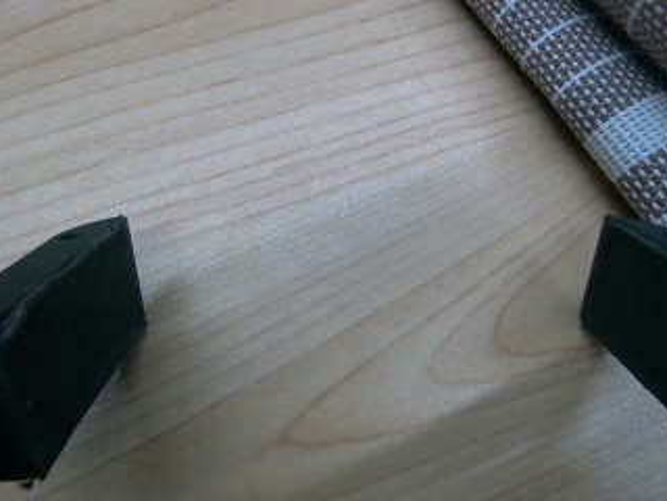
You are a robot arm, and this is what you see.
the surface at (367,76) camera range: 12.2 centimetres
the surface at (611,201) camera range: 11.1 centimetres
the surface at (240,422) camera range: 9.0 centimetres
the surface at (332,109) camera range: 11.8 centimetres
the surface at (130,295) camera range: 8.0 centimetres
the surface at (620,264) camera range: 7.6 centimetres
